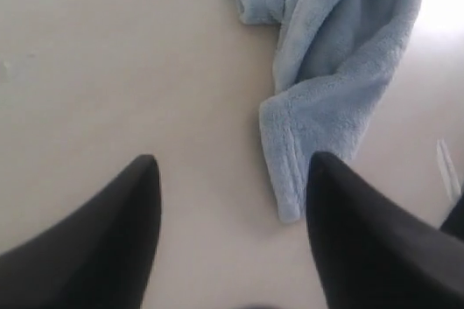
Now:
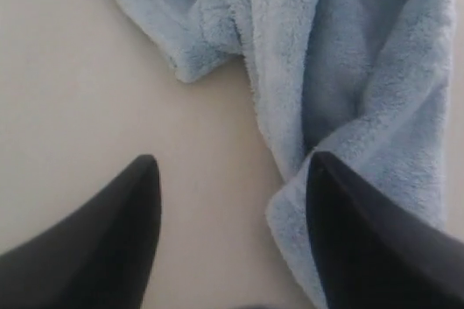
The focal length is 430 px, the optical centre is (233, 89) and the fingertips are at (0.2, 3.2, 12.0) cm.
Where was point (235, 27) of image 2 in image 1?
[284, 4]
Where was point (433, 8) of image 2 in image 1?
[395, 33]
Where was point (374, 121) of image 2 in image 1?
[338, 77]
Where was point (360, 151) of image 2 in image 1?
[324, 90]
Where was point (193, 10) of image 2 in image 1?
out of view
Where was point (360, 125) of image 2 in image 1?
[330, 77]
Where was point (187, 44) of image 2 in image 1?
[254, 3]
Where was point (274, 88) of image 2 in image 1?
[293, 42]
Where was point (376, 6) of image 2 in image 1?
[367, 24]
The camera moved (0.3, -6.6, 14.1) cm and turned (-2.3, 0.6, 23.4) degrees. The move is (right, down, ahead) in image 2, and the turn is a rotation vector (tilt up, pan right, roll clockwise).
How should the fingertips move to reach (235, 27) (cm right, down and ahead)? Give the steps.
In image 1: (284, 4)
Lens distortion: small
Without the rotation = (284, 4) rotated by (2.3, -0.6, -23.4) degrees = (238, -26)
Disparity in y = -26 − 27 = -53 px
Pixels from centre = -26 − 89 = -115 px
Depth = (focal length × move down − pixels from centre × move ahead) / disparity = (430 × (-6.6) − (-115) × 14.1) / (-53) = (-2838 − (-1621.5)) / (-53) = -1216.5 / (-53) = 23.0 cm
Right of the camera = (x − centre x) × depth / focal length = (235 − 233) × 23.0 / 430 = 0.1 cm
Down from the camera = (y − centre y) × depth / focal length = (27 − 89) × 23.0 / 430 = -3.3 cm
Offset = (right, down, depth) − fingertips = (0.1, -3.3, 23.0) − (0.2, 3.2, 12.0) = (-0.1, -6.5, 11.0) cm
Would the fingertips close on that exact spot? no
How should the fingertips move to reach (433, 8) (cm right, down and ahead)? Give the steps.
In image 1: (395, 33)
Lens distortion: small
Without the rotation = (395, 33) rotated by (2.3, -0.6, -23.4) degrees = (352, -43)
Disparity in x = 352 − 433 = -81 px
Pixels from centre = 352 − 233 = 119 px
Depth = (focal length × move right − pixels from centre × move ahead) / disparity = (430 × 0.3 − 119 × 14.1) / (-81) = (129 − 1677.9) / (-81) = -1548.9 / (-81) = 19.1 cm
Right of the camera = (x − centre x) × depth / focal length = (433 − 233) × 19.1 / 430 = 8.9 cm
Down from the camera = (y − centre y) × depth / focal length = (8 − 89) × 19.1 / 430 = -3.6 cm
Offset = (right, down, depth) − fingertips = (8.9, -3.6, 19.1) − (0.2, 3.2, 12.0) = (8.7, -6.8, 7.1) cm
Would the fingertips close on that exact spot? no
